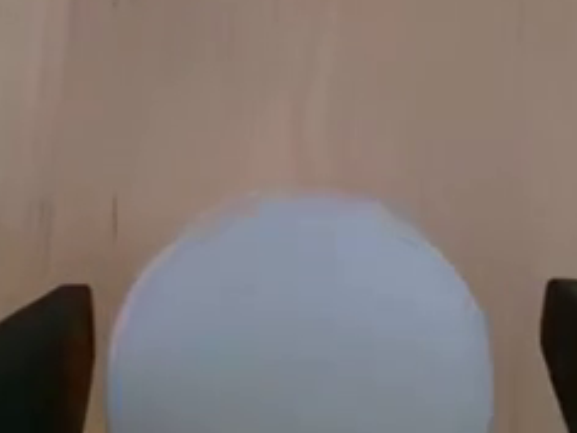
Q: What is the Euclidean distance between the spot at (45, 152) and the round white cap at (299, 387)?
A: around 0.090 meters
Q: Give the depth of the round white cap at (299, 387) relative to the camera.
A: around 0.086 meters
Q: i need the depth for the spot at (45, 152)
A: around 0.154 meters
Q: Checking: how far is the spot at (133, 390) from my camera right now?
A: around 0.085 meters
Q: How big is the depth gap between the spot at (451, 121) and the spot at (162, 272)?
A: around 0.074 meters
Q: Could you estimate how far the spot at (37, 50) is from the camera?
A: around 0.156 meters
Q: distance from camera to the spot at (551, 368)?
A: around 0.109 meters
